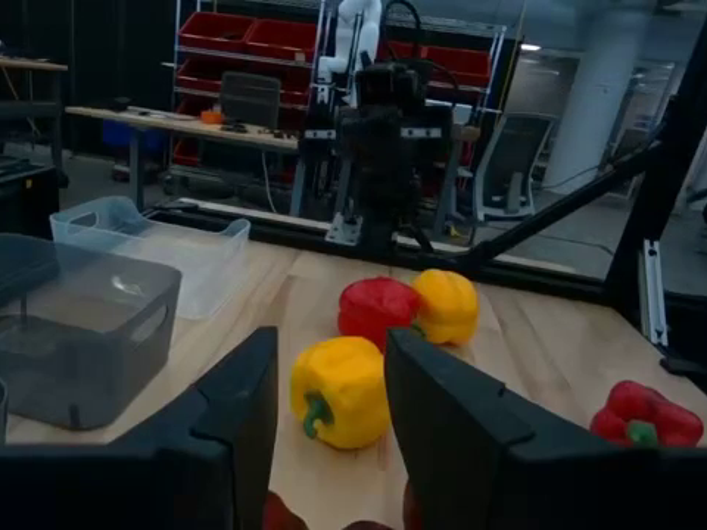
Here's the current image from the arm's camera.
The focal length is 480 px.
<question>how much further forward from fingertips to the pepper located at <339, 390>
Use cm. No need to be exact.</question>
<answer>19</answer>
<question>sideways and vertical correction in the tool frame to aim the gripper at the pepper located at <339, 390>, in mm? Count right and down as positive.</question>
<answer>[20, 136]</answer>
